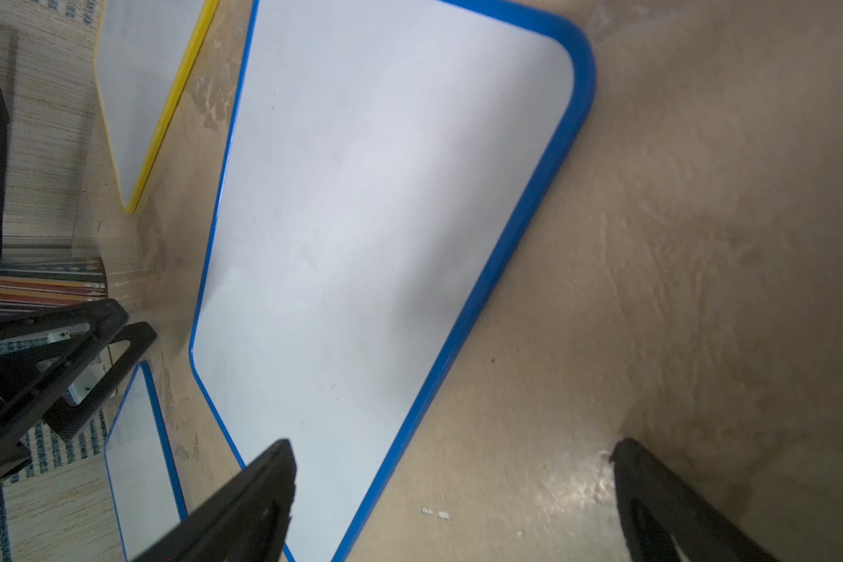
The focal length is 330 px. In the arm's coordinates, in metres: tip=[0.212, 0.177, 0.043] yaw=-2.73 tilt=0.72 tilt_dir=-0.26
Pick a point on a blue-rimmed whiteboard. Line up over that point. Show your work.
Blue-rimmed whiteboard: pixel (413, 102)
Going straight down, the gripper lands at: (510, 416)
Offset right in the image ≈ -0.043 m
Offset up in the image ≈ 0.118 m
Image right, in the arm's axes = (cos(yaw), sin(yaw)) = (cos(-2.73), sin(-2.73)) = (-0.916, -0.400)
Image up, in the arm's axes = (-sin(yaw), cos(yaw)) = (0.400, -0.916)
Move = offset right * image right + offset up * image up = -0.043 * (-0.916, -0.400) + 0.118 * (0.400, -0.916) = (0.087, -0.091) m
Goal = tip + move = (0.212, 0.177) + (0.087, -0.091) = (0.299, 0.086) m
Length of the move = sqrt(0.087^2 + (-0.091)^2) = 0.126 m
Already lined up (within 0.02 m)? 0.126 >= 0.02, so no
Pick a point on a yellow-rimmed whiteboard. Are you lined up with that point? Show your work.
Yellow-rimmed whiteboard: pixel (152, 23)
Going straight down, the gripper lands at: (510, 416)
Offset right in the image ≈ -0.351 m
Offset up in the image ≈ 0.257 m
Image right, in the arm's axes = (cos(yaw), sin(yaw)) = (cos(-2.73), sin(-2.73)) = (-0.916, -0.400)
Image up, in the arm's axes = (-sin(yaw), cos(yaw)) = (0.400, -0.916)
Move = offset right * image right + offset up * image up = -0.351 * (-0.916, -0.400) + 0.257 * (0.400, -0.916) = (0.424, -0.095) m
Goal = tip + move = (0.212, 0.177) + (0.424, -0.095) = (0.636, 0.082) m
Length of the move = sqrt(0.424^2 + (-0.095)^2) = 0.435 m
Lined up (within 0.02 m)? 0.435 >= 0.02, so no
